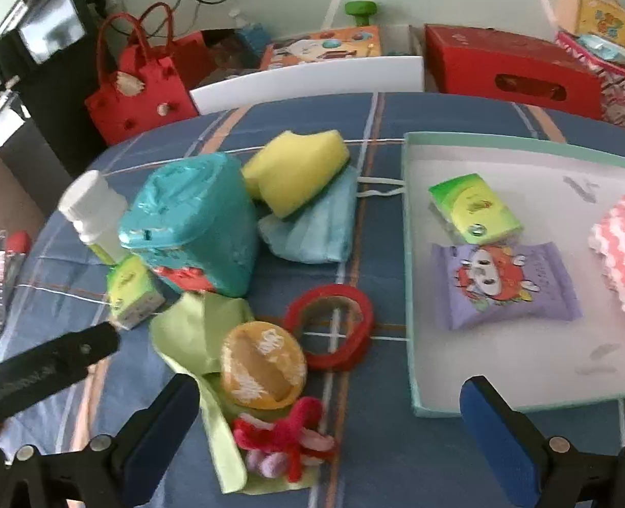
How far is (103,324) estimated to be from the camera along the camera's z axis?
0.147m

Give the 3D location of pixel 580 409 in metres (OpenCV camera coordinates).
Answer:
(0.164, 0.090, 0.120)

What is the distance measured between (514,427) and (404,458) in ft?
0.319

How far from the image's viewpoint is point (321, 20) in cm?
61.0

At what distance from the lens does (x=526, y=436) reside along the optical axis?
0.059 m

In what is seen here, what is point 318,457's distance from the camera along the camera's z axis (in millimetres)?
135

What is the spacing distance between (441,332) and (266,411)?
114mm

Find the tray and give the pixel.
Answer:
[411, 282]

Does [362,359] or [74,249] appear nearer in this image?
[362,359]

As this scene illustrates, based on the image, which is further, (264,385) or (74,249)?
(74,249)

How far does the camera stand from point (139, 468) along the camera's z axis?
0.057 meters

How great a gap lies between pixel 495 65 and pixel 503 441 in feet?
1.846

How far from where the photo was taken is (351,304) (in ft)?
0.642

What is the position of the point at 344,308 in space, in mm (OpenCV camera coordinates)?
(21, 36, 203)

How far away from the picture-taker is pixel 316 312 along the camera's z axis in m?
0.204

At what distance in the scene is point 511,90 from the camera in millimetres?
408

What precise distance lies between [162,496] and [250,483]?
0.231 feet

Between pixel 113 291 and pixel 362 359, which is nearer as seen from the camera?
pixel 362 359
